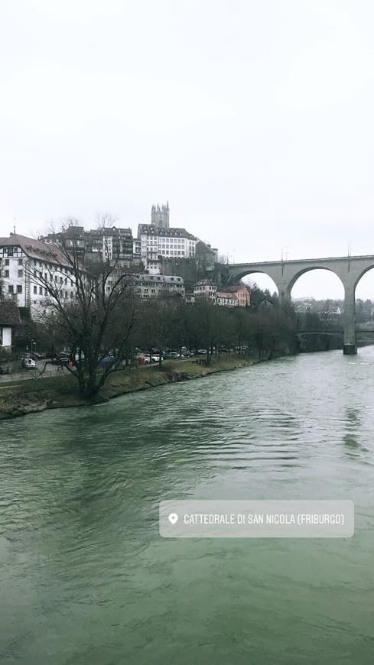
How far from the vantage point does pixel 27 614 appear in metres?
6.40

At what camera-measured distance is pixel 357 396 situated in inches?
1098

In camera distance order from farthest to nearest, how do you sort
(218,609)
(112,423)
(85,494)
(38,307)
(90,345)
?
1. (38,307)
2. (90,345)
3. (112,423)
4. (85,494)
5. (218,609)

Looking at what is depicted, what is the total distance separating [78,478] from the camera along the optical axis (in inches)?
482

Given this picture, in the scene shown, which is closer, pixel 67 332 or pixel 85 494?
pixel 85 494

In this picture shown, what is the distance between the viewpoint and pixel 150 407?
2403 centimetres

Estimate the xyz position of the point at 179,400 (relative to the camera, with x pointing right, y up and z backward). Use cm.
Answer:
(-42, -370, -2700)

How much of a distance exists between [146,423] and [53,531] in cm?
1063

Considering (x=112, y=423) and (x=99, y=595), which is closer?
(x=99, y=595)

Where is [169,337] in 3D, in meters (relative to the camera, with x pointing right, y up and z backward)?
(-1.69, -0.48, -47.50)

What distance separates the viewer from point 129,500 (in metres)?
10.6

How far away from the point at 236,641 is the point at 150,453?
8.90 m

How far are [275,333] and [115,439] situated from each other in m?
54.2

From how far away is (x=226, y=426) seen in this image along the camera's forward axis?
18.8m

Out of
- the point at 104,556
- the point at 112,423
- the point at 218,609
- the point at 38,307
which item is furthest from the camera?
the point at 38,307

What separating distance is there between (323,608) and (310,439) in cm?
998

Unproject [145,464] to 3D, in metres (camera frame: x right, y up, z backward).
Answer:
(-1.12, -3.57, -13.37)

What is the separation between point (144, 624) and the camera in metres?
6.16

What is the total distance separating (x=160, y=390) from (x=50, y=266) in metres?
35.4

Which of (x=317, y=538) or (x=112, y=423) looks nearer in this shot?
(x=317, y=538)

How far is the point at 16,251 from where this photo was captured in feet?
188

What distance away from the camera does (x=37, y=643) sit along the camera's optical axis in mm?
5770

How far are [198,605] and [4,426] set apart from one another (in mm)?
14574
